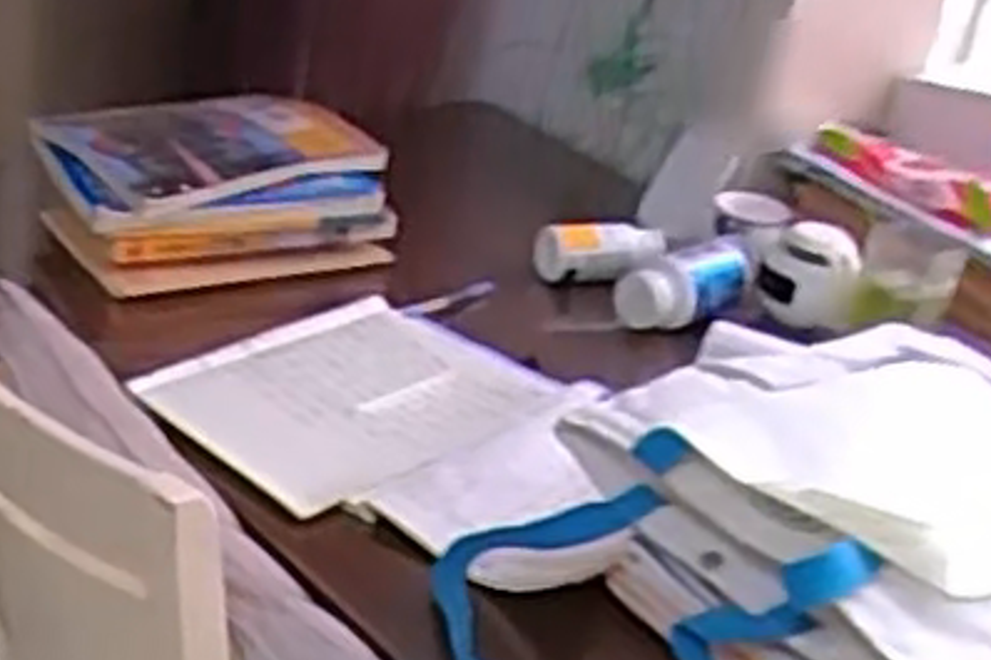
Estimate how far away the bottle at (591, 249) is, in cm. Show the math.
Opposite edges: (532, 255), (667, 248)
Actual size ≈ 11.3 cm
Size in pixels = √((667 − 532)² + (255 − 248)²) = 135 px
Focal length ≈ 1570 px
Distance from the camera = focal length × actual size ÷ size in pixels = 1570 × 11.3 ÷ 135 = 131.4 cm
